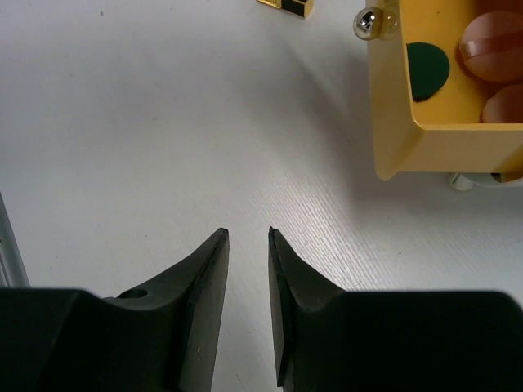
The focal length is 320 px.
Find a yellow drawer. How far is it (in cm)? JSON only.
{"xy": [436, 134], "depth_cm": 17.8}
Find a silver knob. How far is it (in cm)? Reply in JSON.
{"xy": [369, 18], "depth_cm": 23.4}
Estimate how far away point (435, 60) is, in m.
0.255
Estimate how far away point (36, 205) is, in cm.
36.9
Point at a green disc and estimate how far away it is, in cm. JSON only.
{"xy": [429, 65], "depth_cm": 25.5}
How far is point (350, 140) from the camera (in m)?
0.360
